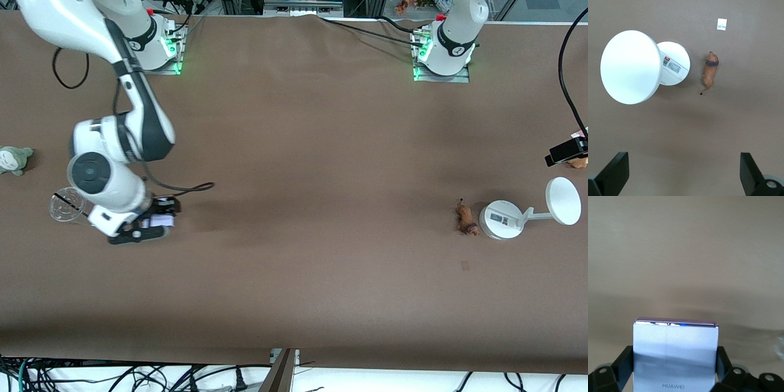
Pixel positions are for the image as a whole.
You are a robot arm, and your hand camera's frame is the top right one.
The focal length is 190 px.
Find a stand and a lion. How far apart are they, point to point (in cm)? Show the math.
Stand: at (632, 66), depth: about 28.9 cm
Lion: at (709, 72), depth: about 48.6 cm
Difference across the image: about 13.1 cm
Depth difference = 48.6 - 28.9 = 19.7 cm
Distance = sqrt(difference across the image^2 + depth difference^2) = sqrt(13.1^2 + 19.7^2) = 23.7 cm
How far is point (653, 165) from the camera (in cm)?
60.3
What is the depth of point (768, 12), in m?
0.510
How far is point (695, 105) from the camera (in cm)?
56.2
